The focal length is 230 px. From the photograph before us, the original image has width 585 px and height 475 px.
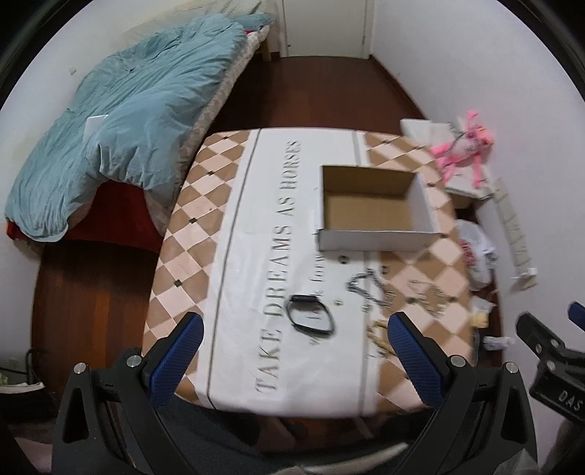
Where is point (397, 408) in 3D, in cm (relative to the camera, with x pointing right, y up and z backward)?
(15.6, -24.2, -24.7)

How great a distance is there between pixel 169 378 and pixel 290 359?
0.251m

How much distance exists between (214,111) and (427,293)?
0.780 meters

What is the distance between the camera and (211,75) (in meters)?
0.546

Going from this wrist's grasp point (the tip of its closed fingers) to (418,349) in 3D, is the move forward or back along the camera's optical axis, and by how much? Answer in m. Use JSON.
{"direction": "back", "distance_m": 0.054}

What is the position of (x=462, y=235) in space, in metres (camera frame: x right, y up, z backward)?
(0.657, 0.052, -0.696)

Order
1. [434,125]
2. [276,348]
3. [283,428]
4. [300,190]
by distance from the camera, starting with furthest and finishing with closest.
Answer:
[434,125]
[283,428]
[300,190]
[276,348]

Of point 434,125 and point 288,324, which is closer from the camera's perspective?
point 288,324

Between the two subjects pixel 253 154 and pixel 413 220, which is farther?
pixel 253 154

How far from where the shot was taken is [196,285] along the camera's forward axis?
0.343m

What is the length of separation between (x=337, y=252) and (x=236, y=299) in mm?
175

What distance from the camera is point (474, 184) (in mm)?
689

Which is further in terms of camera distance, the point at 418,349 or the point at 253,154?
the point at 253,154

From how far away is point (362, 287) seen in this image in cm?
33.0

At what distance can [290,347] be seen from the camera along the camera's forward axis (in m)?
0.300

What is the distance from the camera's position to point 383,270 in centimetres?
33.8

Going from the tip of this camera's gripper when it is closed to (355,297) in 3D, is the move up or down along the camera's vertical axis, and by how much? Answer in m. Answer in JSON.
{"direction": "down", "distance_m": 0.039}

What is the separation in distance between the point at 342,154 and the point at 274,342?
1.273ft

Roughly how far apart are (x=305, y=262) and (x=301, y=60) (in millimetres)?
2338

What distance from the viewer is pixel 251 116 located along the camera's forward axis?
1.238 m

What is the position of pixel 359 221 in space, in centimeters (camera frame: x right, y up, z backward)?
(11.2, 4.6, -37.5)

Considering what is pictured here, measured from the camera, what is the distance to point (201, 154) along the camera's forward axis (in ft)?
1.545

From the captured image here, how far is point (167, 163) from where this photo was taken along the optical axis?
410mm

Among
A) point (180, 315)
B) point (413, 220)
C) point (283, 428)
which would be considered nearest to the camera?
point (180, 315)

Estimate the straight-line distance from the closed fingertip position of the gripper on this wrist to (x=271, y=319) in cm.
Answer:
20.2

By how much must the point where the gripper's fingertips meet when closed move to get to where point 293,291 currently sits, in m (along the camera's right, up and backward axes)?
(0.000, -0.029, -0.203)

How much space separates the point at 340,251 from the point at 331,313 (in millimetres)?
101
